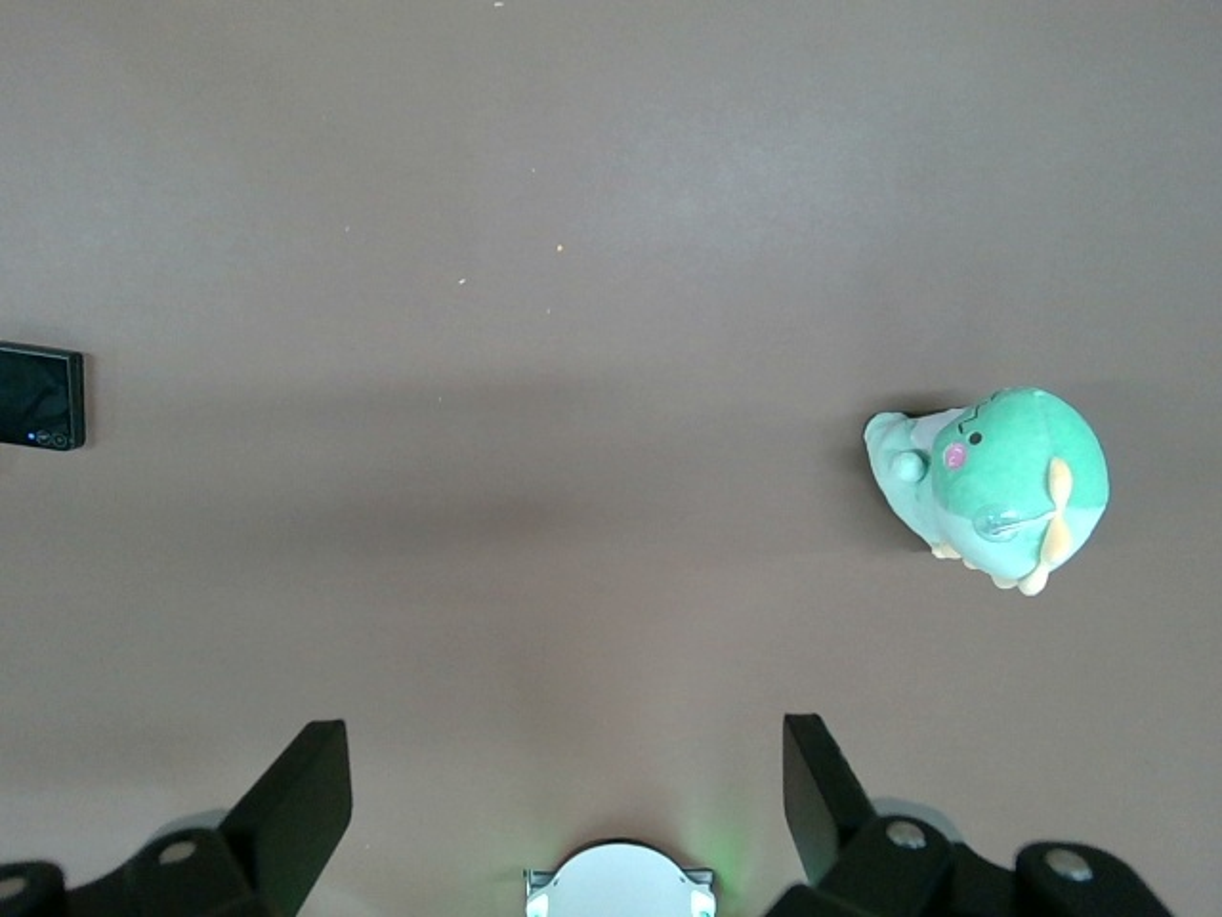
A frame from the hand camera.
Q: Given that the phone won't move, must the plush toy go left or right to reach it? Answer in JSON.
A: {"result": "left"}
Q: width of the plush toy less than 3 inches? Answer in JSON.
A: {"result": false}
